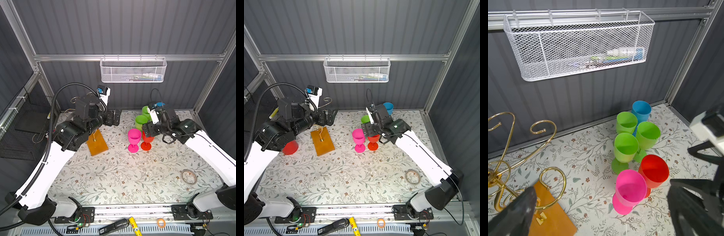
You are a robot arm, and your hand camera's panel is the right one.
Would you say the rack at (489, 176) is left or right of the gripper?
Left.
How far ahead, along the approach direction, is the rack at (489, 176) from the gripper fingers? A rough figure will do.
92 millimeters.
